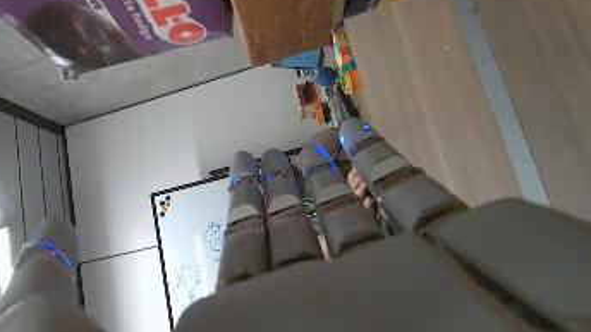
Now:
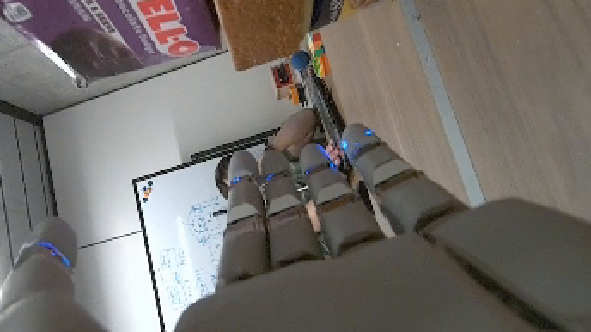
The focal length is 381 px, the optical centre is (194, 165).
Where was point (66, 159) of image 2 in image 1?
[86, 171]
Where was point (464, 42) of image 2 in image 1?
[541, 34]
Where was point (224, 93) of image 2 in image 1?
[246, 110]
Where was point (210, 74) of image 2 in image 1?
[233, 90]
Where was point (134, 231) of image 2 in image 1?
[150, 246]
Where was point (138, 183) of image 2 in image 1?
[156, 197]
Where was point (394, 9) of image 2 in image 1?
out of view
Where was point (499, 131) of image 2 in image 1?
out of view
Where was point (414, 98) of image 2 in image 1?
[465, 110]
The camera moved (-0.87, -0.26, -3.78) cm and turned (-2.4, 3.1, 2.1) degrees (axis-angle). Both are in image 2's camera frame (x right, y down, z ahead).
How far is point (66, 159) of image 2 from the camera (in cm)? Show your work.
Match in image 1: (86, 171)
Lens distortion: small
With the camera's turn undone = (86, 171) rotated by (2.4, -3.1, -2.1) degrees = (63, 159)
Shift in x = 63 − 66 = -3 px, too small to triangulate
Estimated depth ≈ 275.0 cm
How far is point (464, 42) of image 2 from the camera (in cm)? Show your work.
Match in image 1: (541, 34)
Lens distortion: small, but non-square pixels can throw off triangulation
Estimated depth ≈ 21.1 cm
